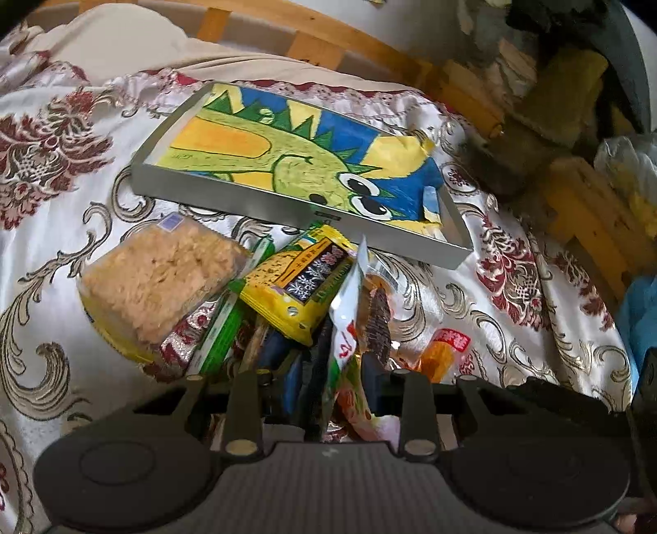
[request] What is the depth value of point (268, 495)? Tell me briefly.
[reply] Around 4.5 cm.
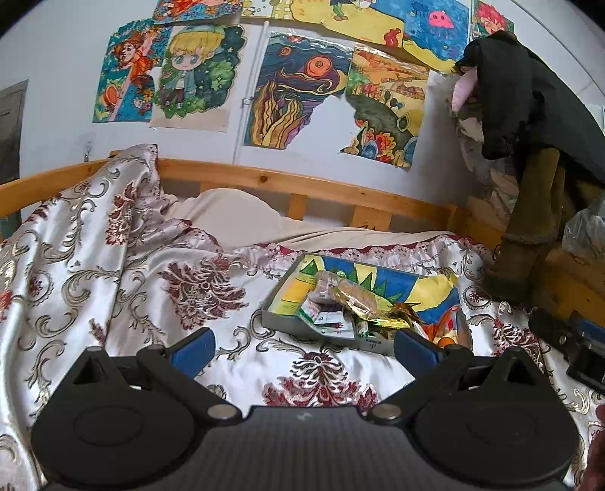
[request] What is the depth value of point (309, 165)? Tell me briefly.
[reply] Around 79.4 cm.
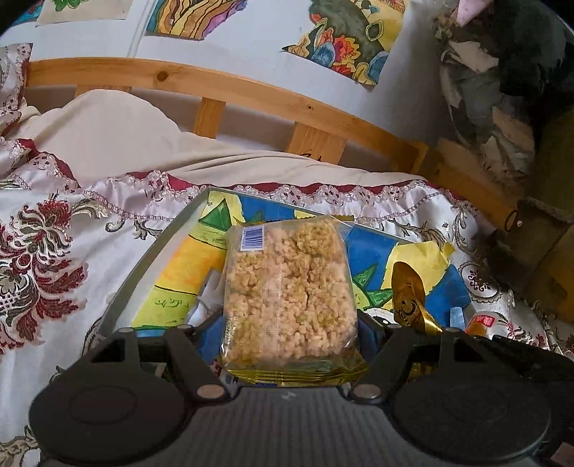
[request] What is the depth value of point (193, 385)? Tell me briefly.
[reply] Around 6.1 cm.
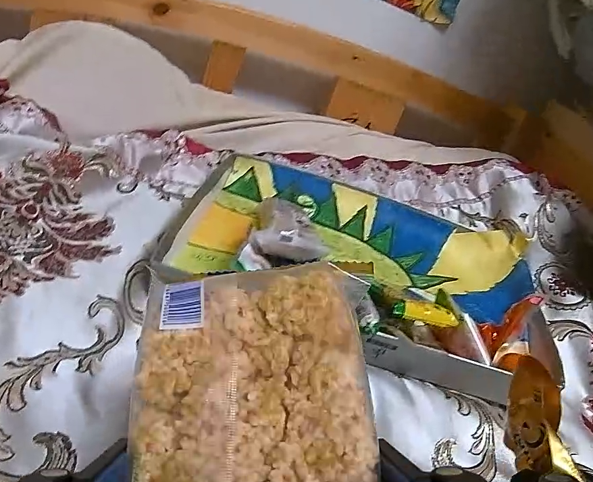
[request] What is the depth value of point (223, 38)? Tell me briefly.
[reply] Around 65.7 cm.
